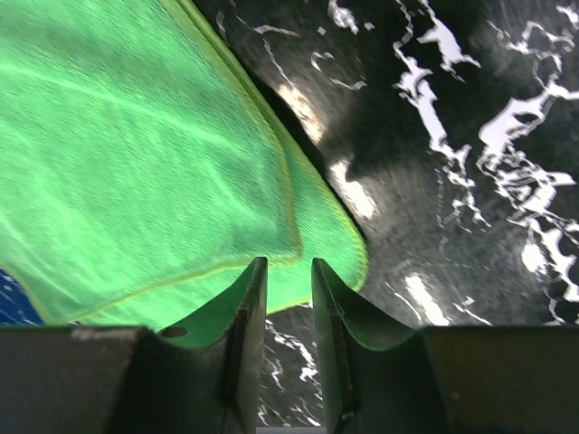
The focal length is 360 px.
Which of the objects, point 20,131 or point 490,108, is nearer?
point 490,108

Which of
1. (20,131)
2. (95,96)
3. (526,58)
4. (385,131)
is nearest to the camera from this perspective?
(526,58)

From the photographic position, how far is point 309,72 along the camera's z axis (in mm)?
144

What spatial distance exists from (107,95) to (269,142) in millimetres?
87

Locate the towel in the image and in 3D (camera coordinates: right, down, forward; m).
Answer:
(136, 154), at (-0.086, -0.037, 0.193)

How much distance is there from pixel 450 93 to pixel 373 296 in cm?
12.0

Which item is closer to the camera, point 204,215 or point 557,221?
point 557,221

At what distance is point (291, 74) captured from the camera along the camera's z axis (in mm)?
147

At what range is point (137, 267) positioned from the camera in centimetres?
25.0

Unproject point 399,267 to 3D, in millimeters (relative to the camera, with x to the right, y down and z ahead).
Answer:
(57, 25, 190)

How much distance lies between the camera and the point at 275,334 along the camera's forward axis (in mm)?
260

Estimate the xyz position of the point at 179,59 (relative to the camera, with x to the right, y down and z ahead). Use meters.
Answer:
(-0.050, -0.072, 0.155)

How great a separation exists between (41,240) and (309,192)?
0.743 feet

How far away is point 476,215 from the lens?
0.159 metres

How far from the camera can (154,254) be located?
0.235m

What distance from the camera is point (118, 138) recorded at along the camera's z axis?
0.190 meters

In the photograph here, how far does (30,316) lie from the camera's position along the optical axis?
37.5 centimetres

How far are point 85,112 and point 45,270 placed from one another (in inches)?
7.00
